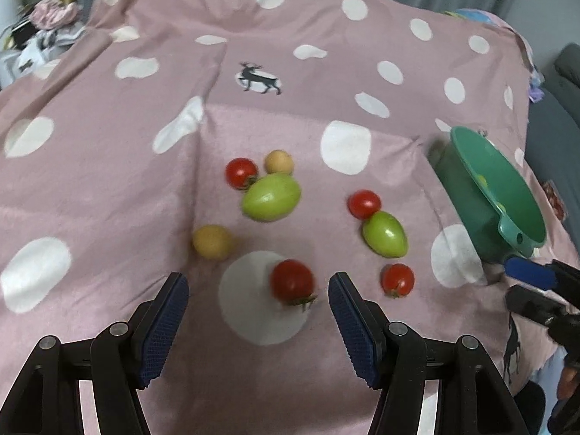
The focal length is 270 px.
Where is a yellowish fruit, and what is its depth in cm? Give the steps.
Location: (213, 242)
Edge pixels: (192, 242), (234, 242)
Span in the image = 234 - 192 = 42 px
Actual span ≈ 2.9 cm
Depth = focal length × actual span / span in the image = 270 × 2.9 / 42 = 18.6 cm
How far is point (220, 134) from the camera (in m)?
0.25
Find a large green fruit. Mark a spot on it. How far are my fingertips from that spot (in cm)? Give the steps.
Where the fingertips would meet: at (260, 276), depth ≈ 13.1 cm
Large green fruit: at (273, 195), depth ≈ 19.9 cm
Ahead = object depth - fingertip depth = 19.9 - 13.1 = 6.8 cm
Right of the fingertips ≈ 1.0 cm
Down from the fingertips ≈ -4.3 cm
Total distance = √(ahead² + right² + down²) = √(6.8² + 1.0² + (-4.3)²) = 8.1 cm
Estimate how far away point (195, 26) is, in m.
0.45
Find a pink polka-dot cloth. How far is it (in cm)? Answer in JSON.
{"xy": [77, 187], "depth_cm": 19.5}
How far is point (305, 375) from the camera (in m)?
0.15
